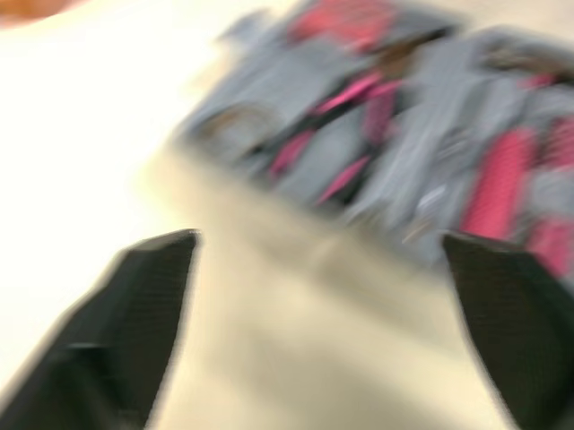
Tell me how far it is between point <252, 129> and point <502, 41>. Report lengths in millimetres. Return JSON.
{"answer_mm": 193}
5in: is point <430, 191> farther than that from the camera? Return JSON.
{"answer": true}
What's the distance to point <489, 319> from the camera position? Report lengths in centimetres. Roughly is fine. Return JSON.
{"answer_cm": 8}
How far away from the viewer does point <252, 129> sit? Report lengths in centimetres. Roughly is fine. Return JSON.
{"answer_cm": 23}
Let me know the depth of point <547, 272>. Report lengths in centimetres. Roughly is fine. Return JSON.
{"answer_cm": 7}
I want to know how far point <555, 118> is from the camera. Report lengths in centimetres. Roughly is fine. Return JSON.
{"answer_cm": 22}
